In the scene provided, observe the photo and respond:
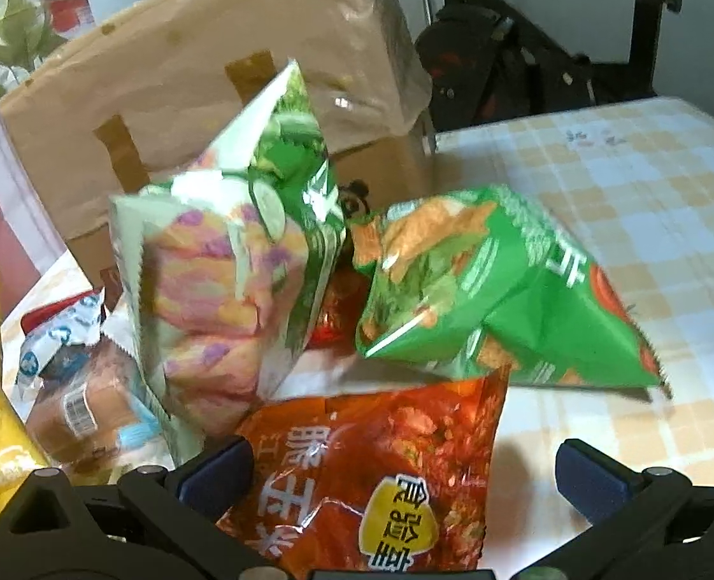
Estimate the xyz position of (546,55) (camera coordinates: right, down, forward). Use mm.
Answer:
(462, -608, 1033)

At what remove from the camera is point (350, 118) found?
0.832 feet

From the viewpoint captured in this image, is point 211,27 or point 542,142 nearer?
point 211,27

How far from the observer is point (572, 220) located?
0.29 m

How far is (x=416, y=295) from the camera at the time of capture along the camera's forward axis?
0.16m

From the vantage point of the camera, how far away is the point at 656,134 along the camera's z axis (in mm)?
372

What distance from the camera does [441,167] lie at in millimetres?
422

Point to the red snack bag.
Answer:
(381, 466)

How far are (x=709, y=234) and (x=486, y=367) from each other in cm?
19.3

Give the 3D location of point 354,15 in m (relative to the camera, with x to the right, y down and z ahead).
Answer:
(-0.004, -0.143, 0.217)

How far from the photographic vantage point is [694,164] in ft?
1.01

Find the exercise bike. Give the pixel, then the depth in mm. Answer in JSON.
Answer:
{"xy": [504, 52], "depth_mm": 1162}

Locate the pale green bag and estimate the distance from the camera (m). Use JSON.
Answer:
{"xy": [216, 286], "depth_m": 0.163}

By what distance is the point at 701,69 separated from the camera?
2.968ft

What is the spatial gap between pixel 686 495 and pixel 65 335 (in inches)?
12.04

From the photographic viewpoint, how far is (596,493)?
3.67 inches

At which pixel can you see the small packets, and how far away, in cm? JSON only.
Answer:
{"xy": [76, 376], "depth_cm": 24.7}

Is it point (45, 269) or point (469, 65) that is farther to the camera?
point (469, 65)

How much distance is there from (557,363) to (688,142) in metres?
0.32

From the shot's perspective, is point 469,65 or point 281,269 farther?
point 469,65

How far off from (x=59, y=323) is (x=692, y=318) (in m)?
0.36
